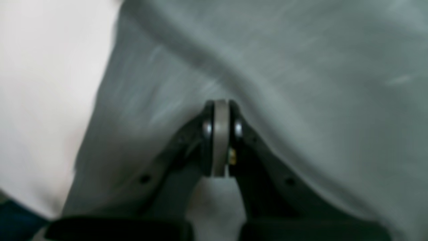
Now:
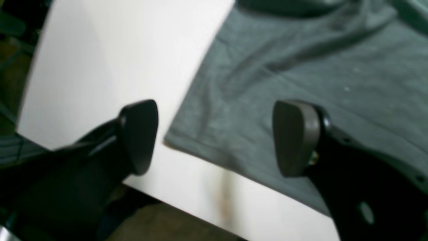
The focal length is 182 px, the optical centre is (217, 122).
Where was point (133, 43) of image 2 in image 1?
[40, 84]
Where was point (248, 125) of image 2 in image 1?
hidden
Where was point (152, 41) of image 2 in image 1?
[65, 85]
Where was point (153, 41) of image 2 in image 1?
[65, 85]
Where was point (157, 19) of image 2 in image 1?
[67, 57]
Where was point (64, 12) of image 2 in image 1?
out of view
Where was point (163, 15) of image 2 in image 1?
[74, 53]
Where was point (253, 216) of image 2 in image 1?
out of view
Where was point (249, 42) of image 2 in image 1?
[184, 102]
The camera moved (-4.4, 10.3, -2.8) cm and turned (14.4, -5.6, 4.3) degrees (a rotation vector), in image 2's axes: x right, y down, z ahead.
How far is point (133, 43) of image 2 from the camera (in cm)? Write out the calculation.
Same point in image 1: (40, 84)
Lens distortion: small
Corrected for the turn = (40, 84) rotated by (-14.4, 5.6, -4.3) degrees = (73, 143)
Disparity in y = 143 - 43 = 100 px
Pixels from centre = 143 - 122 = 21 px
Depth = (focal length * move down - pixels from centre * move ahead) / disparity = (182 * 10.3 - 21 * (-2.8)) / 100 = (1874.6 - (-58.8)) / 100 = 1933.4 / 100 = 19.3 cm
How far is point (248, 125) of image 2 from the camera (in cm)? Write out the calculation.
Same point in image 1: hidden, so can't triangulate
Depth: about 18.4 cm
